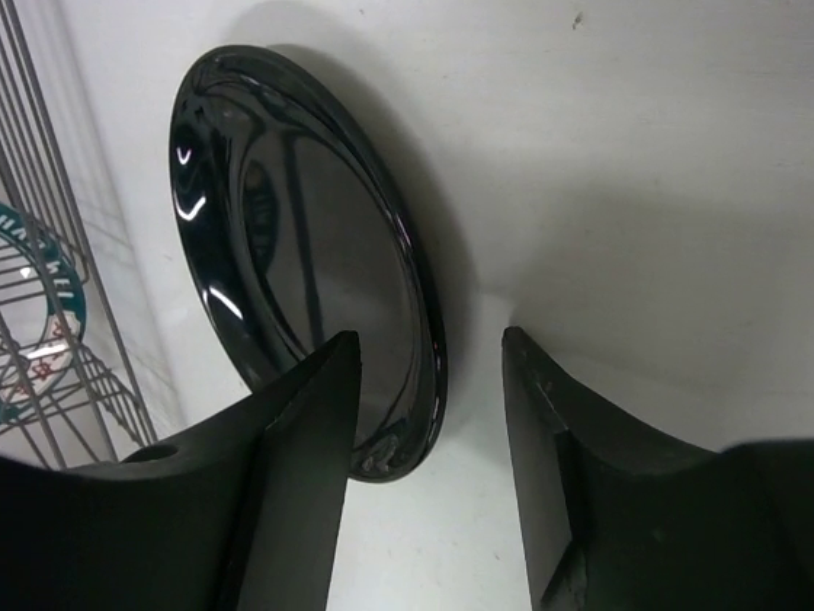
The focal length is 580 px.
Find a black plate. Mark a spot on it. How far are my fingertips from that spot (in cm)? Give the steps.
Where the fingertips would meet: at (431, 340), depth ≈ 14.9 cm
Black plate: at (301, 246), depth ≈ 19.8 cm
Ahead = object depth - fingertip depth = 19.8 - 14.9 = 4.9 cm
Right of the fingertips ≈ -4.7 cm
Down from the fingertips ≈ -2.6 cm
Straight-line distance = √(ahead² + right² + down²) = √(4.9² + (-4.7)² + (-2.6)²) = 7.3 cm
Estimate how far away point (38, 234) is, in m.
0.429
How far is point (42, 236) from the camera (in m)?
0.430
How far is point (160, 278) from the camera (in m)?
0.336
